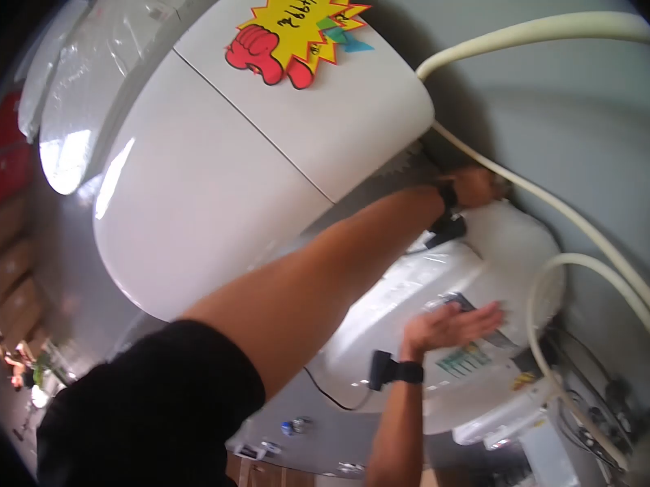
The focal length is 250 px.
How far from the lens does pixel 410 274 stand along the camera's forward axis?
397mm

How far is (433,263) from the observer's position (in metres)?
0.38

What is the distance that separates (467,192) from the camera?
1.178 feet

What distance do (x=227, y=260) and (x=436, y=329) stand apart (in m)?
0.36

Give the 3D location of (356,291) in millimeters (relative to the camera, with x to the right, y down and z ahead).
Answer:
(30, 46, 236)

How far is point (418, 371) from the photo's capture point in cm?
35.7

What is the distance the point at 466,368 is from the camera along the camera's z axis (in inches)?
18.77

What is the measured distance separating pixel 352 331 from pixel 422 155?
578 mm

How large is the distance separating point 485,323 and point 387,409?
226 mm

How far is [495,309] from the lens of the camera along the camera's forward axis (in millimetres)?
344

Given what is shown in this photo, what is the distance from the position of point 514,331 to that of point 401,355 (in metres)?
0.25

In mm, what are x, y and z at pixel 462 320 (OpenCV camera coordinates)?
(227, 126, 356)

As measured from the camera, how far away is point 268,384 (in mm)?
144

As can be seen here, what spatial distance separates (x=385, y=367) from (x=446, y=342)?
0.12 m

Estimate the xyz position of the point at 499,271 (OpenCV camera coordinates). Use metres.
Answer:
(0.271, 0.040, 0.319)

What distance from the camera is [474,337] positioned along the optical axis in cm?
37.5

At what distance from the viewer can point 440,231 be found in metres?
0.33
